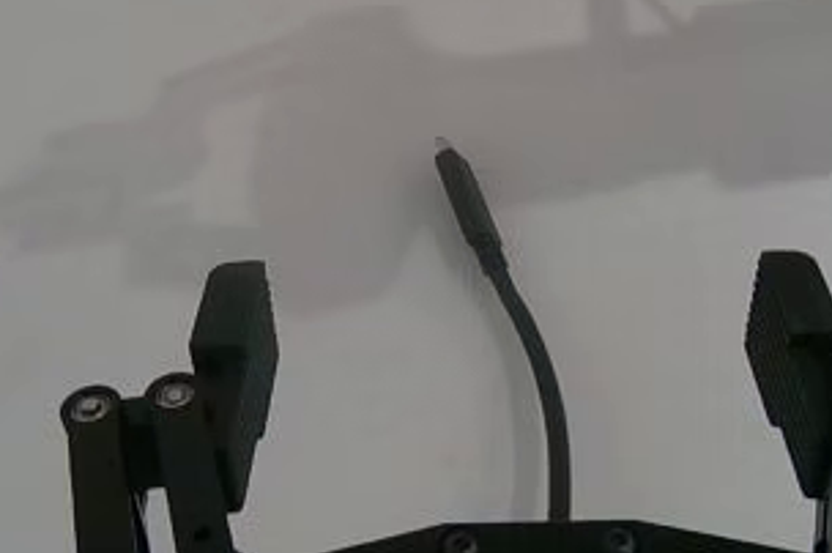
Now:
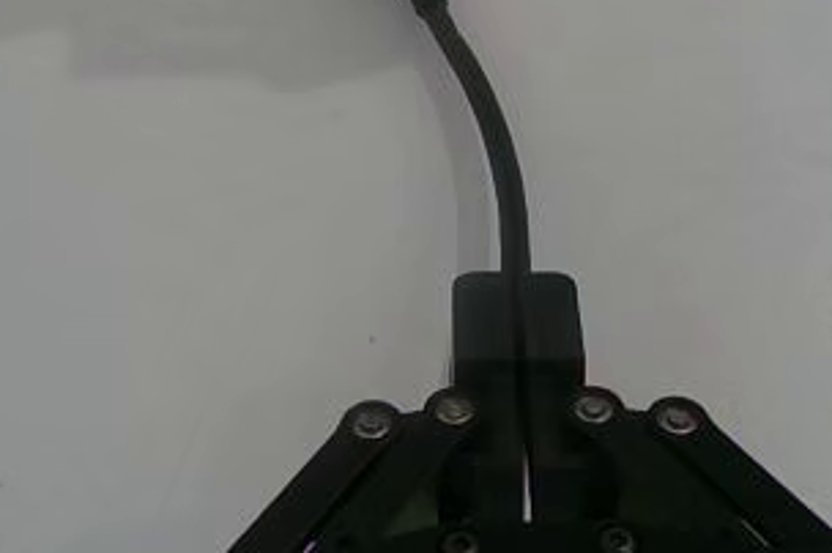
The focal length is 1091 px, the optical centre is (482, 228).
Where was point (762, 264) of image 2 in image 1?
[733, 484]
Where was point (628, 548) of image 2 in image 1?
on the gripper
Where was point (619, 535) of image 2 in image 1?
on the gripper
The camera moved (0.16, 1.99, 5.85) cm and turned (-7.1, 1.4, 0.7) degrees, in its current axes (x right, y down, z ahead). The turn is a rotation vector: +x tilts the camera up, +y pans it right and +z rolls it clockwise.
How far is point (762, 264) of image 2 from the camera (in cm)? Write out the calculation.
Match in image 1: (733, 484)
Lens distortion: small
Without the rotation = (733, 484) rotated by (7.1, -1.4, -0.7) degrees = (702, 341)
Shift in y = 341 - 264 = 77 px
Pixels from centre = 341 - 228 = 113 px
Depth = (focal length · move down - pixels from centre · move ahead) / shift = (1091 · 1.99 - 113 · 5.85) / 77 = (2171.09 - 661.05) / 77 = 1510.04 / 77 = 19.6 cm
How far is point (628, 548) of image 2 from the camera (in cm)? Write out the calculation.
Match in image 1: it moves with the camera, so can't triangulate
Depth by eye ≈ 10.9 cm
